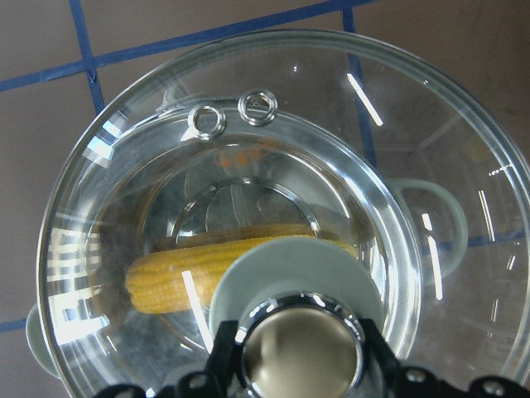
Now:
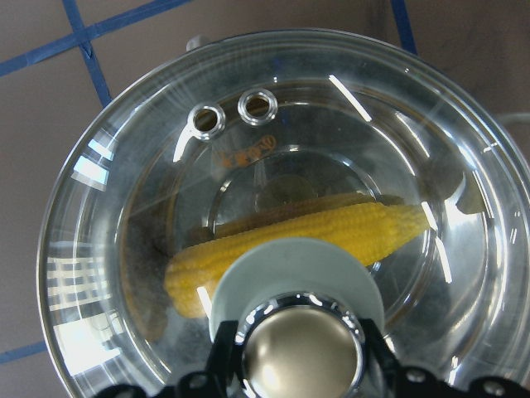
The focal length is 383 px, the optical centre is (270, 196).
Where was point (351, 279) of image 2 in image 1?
moved
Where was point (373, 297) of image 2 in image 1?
moved
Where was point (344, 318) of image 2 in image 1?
moved
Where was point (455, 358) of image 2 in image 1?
hidden
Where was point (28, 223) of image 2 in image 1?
[21, 214]
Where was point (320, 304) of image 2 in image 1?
moved
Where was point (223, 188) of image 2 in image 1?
[187, 207]
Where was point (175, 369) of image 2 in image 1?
[123, 353]
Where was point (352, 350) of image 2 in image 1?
moved
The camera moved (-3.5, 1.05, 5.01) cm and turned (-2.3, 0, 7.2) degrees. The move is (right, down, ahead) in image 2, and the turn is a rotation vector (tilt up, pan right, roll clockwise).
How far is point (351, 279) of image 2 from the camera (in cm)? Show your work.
Same point in image 1: it moved, so can't triangulate
Depth ≈ 14.8 cm
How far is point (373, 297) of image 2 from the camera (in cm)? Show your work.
Same point in image 1: it moved, so can't triangulate
Depth ≈ 14.9 cm
